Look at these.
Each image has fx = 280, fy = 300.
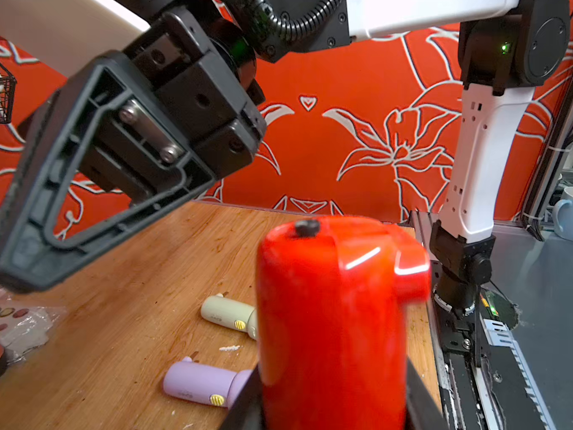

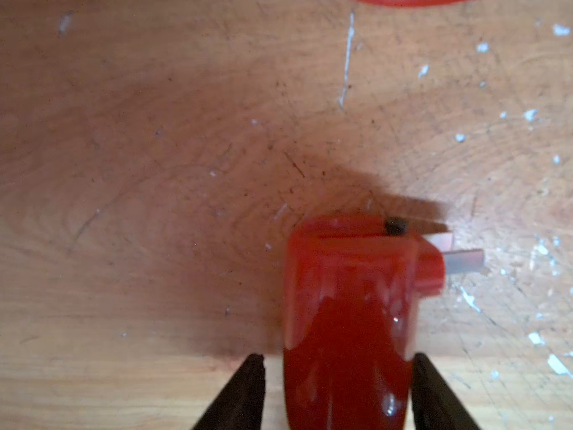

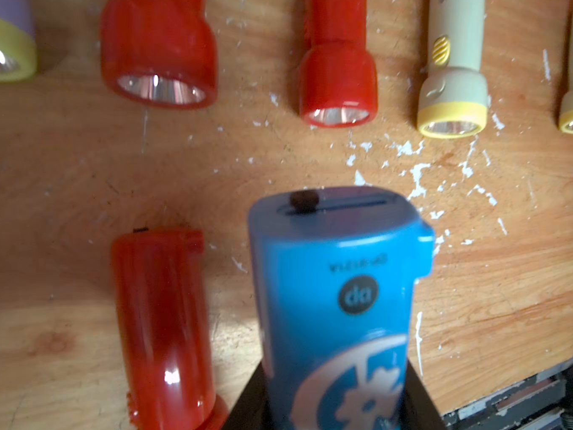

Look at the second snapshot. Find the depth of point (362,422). Roughly 7.2 cm.
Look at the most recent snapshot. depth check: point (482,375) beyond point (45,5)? Yes
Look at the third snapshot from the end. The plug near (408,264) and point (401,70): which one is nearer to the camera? That would be the plug near (408,264).
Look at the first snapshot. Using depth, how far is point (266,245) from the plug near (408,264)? Close to 3.1 cm.
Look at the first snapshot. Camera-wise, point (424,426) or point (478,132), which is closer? Point (424,426) is closer.
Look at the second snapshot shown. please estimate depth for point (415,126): Depth: 7.6 cm.
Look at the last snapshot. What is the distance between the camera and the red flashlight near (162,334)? The depth is 13.9 cm.
